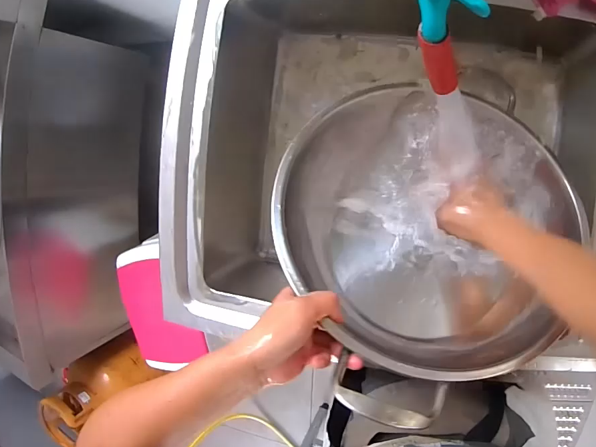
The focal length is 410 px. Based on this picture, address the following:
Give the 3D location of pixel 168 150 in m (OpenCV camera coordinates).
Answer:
(-0.186, -0.098, 0.552)

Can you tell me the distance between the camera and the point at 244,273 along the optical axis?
57.6 centimetres

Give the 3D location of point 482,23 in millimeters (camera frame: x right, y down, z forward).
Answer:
(274, -313, 533)

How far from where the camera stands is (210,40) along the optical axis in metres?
0.514

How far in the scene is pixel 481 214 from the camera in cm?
42.9

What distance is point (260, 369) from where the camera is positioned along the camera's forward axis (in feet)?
1.044

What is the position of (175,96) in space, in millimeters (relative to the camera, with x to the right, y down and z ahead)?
(-177, -173, 538)

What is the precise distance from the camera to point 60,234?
2.415ft

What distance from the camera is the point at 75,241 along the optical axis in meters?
0.727

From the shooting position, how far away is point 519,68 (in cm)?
54.7

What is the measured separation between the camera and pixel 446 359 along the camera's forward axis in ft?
1.258

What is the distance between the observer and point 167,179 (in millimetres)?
559
